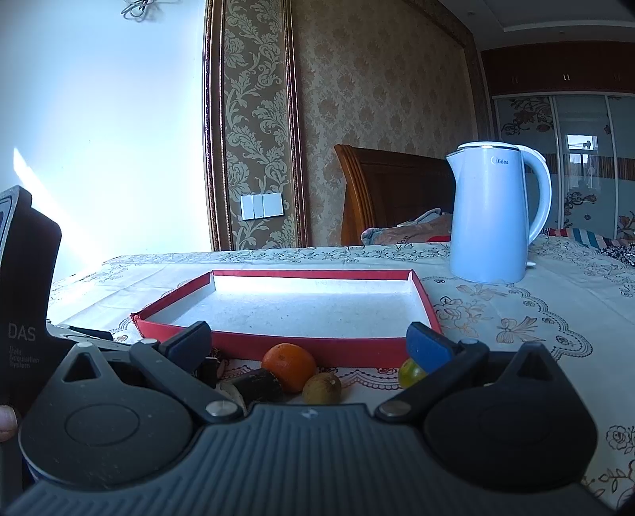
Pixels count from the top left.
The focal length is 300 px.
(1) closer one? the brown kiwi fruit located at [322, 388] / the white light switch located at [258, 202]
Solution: The brown kiwi fruit
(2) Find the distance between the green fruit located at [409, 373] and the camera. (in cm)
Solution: 20 cm
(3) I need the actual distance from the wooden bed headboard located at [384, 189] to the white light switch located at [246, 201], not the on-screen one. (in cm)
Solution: 72 cm
